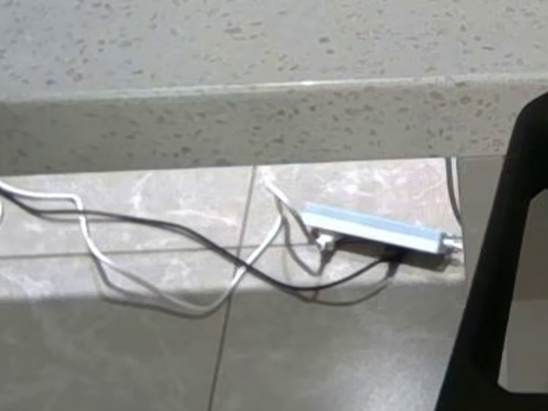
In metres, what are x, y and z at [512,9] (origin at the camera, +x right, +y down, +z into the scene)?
(0.087, -0.072, 0.318)

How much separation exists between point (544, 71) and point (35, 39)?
0.184 meters

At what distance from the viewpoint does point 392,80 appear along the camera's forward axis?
11.96 inches

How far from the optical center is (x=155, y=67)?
0.330 metres

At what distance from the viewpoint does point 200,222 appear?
1488mm

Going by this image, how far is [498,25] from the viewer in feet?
1.029

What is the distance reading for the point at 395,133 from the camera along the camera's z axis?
0.317m

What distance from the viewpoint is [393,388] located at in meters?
1.265

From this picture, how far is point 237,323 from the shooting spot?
1375mm

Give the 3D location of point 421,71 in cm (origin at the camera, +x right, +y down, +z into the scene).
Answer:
(5.0, -4.6, 30.4)

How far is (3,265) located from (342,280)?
0.517 metres

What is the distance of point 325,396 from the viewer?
1.280 m

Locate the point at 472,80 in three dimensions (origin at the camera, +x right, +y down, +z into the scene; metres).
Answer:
(0.067, -0.042, 0.298)

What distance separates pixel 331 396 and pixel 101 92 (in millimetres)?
1010

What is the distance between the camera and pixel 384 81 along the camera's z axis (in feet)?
0.999
